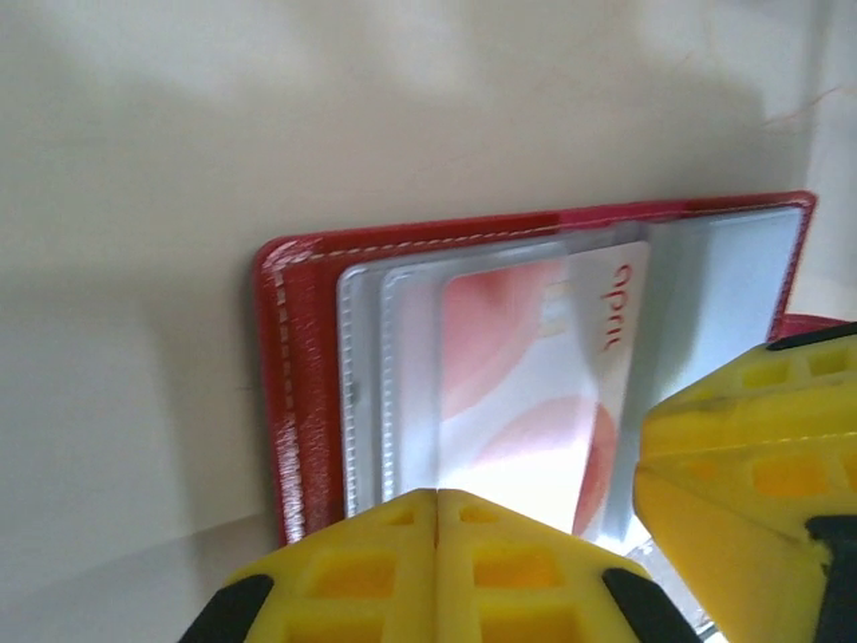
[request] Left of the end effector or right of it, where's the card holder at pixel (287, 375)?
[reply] Left.
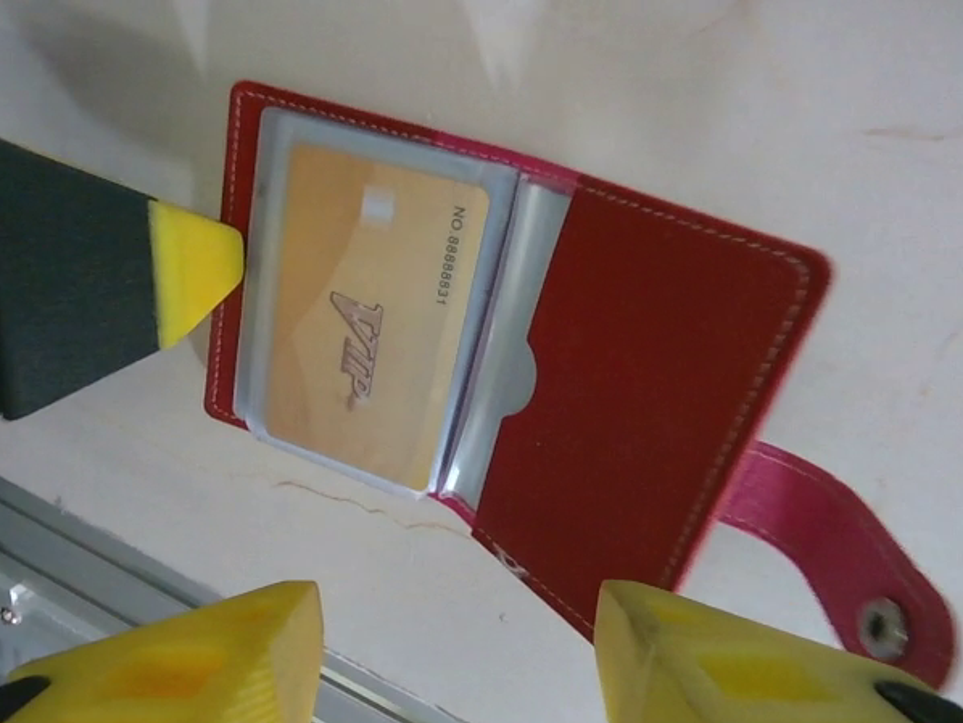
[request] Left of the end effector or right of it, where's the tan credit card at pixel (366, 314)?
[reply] Left.
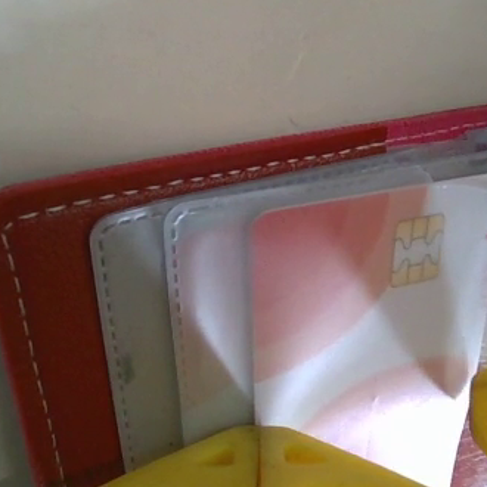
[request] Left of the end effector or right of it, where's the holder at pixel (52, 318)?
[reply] Left.
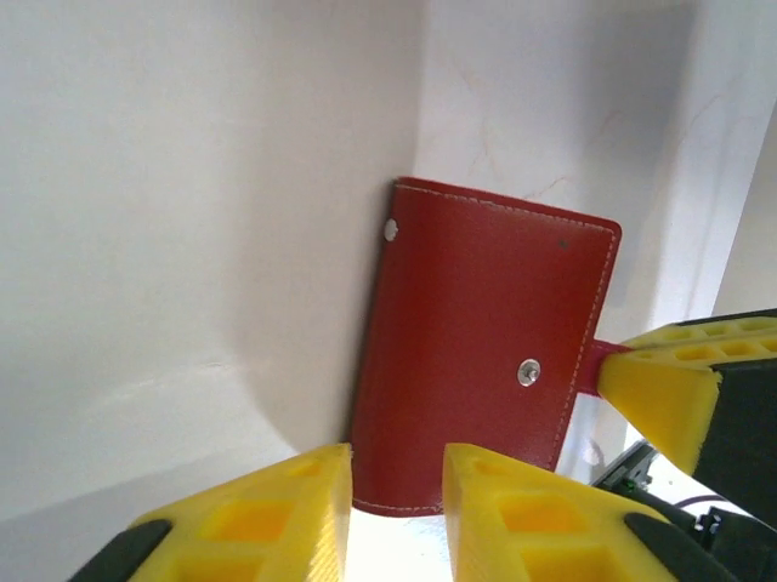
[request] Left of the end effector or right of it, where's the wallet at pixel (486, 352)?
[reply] Right.
